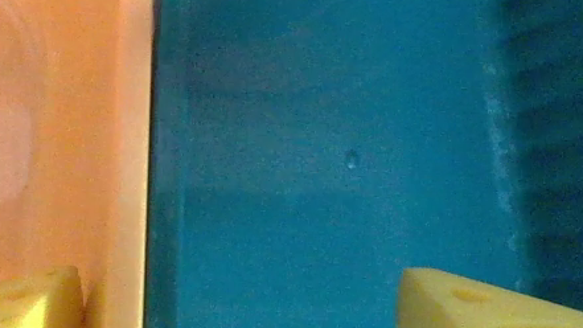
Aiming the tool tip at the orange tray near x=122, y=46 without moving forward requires 2.0cm left and 4.1cm up.
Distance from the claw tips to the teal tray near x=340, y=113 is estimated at 10.0cm.
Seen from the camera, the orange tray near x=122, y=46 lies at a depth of 8.8cm.
